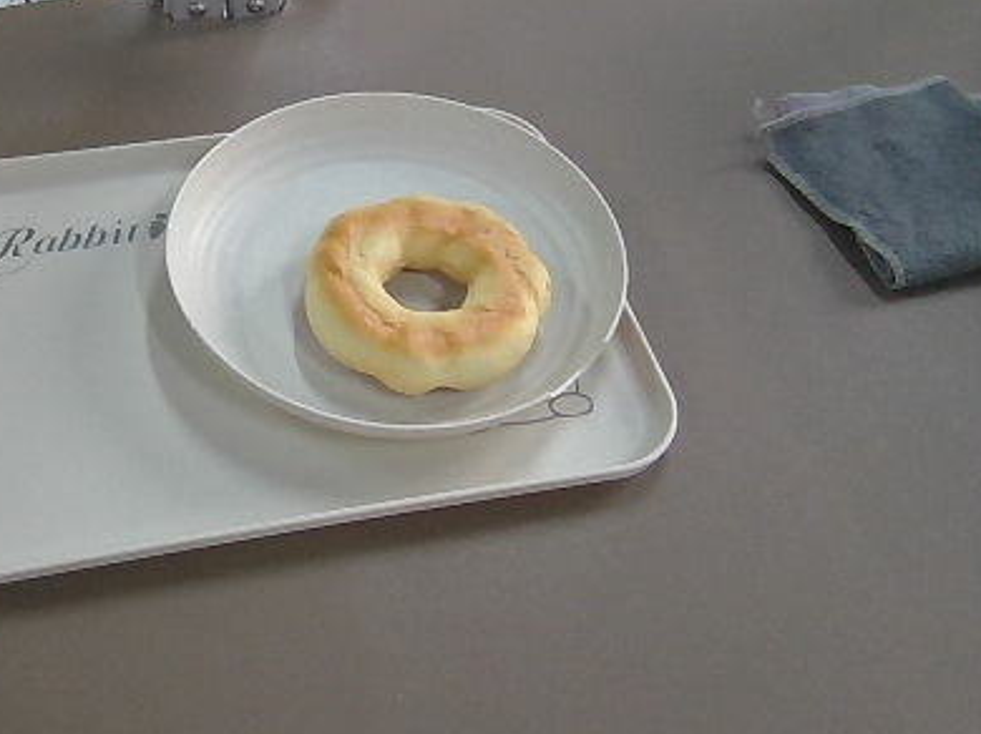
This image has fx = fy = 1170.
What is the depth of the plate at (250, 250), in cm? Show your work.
Real size ~ 19.7 cm
Edges: (167, 265), (625, 265)
Size in the image = 625 - 167 = 458 px
Distance = focal length * real size / size in the image = 1170 * 19.7 / 458 = 50.3 cm
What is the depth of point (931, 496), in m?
0.464
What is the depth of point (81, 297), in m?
0.513
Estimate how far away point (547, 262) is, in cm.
52.9
